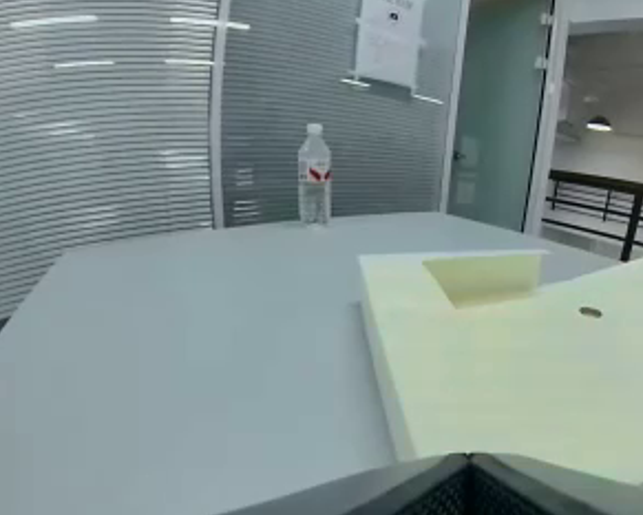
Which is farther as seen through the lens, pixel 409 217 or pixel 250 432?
pixel 409 217

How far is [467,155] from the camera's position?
192.4 centimetres

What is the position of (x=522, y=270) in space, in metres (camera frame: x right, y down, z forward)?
(0.223, 0.012, 0.330)

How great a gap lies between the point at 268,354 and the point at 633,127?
18.061 ft

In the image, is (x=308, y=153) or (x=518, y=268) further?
(x=308, y=153)

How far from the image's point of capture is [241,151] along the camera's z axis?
1243mm

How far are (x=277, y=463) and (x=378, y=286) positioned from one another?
0.150 m

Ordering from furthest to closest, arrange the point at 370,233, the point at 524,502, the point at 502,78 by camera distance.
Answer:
1. the point at 502,78
2. the point at 370,233
3. the point at 524,502

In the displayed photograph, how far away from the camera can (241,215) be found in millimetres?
1303

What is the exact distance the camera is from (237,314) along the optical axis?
36.4 cm

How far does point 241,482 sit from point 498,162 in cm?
229.7

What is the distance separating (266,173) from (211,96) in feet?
1.075

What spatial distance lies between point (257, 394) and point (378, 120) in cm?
139.6

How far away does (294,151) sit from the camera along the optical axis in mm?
1323

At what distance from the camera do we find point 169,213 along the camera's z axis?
3.889ft

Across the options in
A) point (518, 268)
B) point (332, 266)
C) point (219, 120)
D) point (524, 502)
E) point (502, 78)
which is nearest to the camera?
point (524, 502)

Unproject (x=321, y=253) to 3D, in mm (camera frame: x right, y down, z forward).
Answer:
(0, -7, 580)

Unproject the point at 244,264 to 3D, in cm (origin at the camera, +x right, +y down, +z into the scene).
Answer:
(-11.6, 0.9, 53.3)

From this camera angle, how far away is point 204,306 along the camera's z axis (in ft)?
1.278

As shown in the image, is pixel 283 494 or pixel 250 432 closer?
pixel 283 494

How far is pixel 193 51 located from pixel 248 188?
1.630 ft

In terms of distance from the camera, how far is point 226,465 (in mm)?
176

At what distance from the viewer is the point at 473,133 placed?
1891 millimetres
